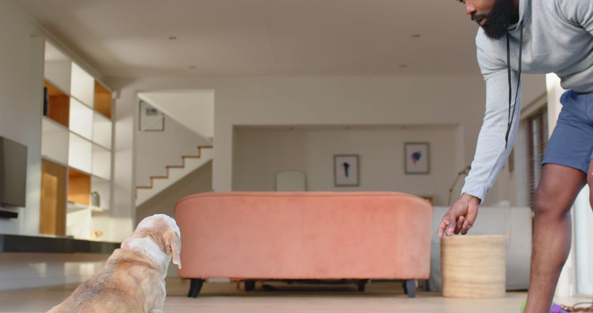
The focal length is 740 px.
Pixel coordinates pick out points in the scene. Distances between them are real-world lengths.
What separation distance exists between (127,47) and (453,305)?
219 inches

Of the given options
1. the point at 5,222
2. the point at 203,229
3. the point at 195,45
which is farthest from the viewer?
the point at 195,45

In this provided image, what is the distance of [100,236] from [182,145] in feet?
8.10

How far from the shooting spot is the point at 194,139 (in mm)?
11303

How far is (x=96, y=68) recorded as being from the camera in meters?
9.20

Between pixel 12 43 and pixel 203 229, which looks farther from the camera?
pixel 12 43

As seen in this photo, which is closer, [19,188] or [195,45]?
[19,188]

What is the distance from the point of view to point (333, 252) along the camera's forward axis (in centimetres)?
436

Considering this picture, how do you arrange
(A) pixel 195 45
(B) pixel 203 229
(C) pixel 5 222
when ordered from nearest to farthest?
(B) pixel 203 229 < (C) pixel 5 222 < (A) pixel 195 45

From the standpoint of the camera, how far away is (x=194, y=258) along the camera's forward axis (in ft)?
14.3

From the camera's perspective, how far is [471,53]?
333 inches

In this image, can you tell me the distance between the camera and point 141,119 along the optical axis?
11.7 m

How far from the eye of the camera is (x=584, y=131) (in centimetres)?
186

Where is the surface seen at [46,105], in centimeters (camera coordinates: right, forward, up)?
(-252, 741, 52)

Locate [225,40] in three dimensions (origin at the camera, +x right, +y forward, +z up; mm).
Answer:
(-769, 7970, 1251)

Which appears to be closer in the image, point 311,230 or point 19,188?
point 311,230

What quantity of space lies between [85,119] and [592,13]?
766 centimetres

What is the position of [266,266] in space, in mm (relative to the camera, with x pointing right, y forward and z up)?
(-177, 4345, -649)

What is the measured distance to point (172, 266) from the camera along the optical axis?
10.3 metres

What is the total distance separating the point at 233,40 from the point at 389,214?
4.13 meters

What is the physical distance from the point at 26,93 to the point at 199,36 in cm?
187

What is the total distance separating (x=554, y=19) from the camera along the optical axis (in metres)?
1.69

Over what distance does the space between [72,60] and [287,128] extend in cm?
311
